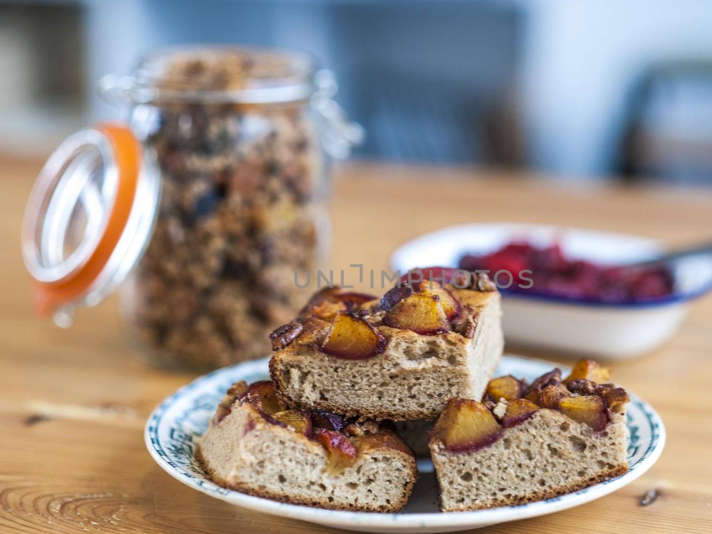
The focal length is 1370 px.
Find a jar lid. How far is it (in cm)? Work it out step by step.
Position in the image: (88, 219)
Edges: (53, 317), (121, 126)
Span in the image = √((121 − 53)² + (317 − 126)²) = 203 px
Actual span ≈ 10.1 cm
Distance from the camera = focal length × actual span / span in the image = 1370 × 10.1 / 203 = 68.2 cm
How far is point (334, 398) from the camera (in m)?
0.56
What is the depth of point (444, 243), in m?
0.80
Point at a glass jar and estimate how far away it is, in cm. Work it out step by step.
Position in the image: (227, 196)
Edges: (202, 368), (249, 51)
Span in the image = √((249 − 202)² + (368 − 51)²) = 320 px
Actual span ≈ 16.0 cm
Distance from the camera = focal length × actual span / span in the image = 1370 × 16.0 / 320 = 68.5 cm
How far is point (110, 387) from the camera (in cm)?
69.1
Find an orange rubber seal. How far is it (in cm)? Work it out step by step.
Position in the image: (112, 226)
Edges: (48, 314), (136, 138)
Span in the image = √((136 − 48)² + (314 − 138)²) = 197 px
Actual span ≈ 9.5 cm
Distance from the camera = focal length × actual span / span in the image = 1370 × 9.5 / 197 = 66.1 cm
